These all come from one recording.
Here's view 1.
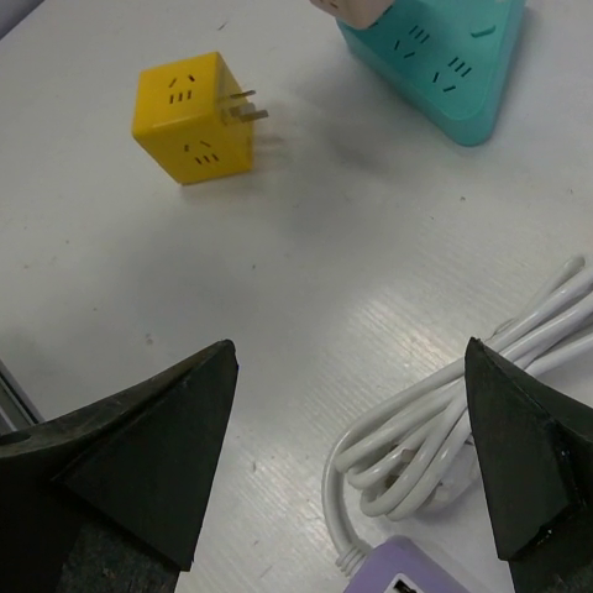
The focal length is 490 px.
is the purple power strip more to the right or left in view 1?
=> right
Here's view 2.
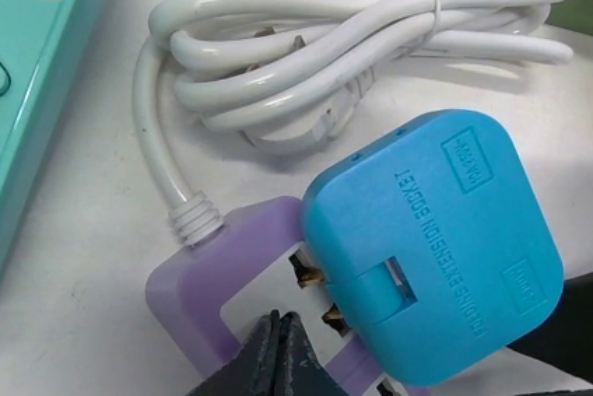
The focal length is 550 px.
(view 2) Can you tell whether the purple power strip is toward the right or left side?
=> left
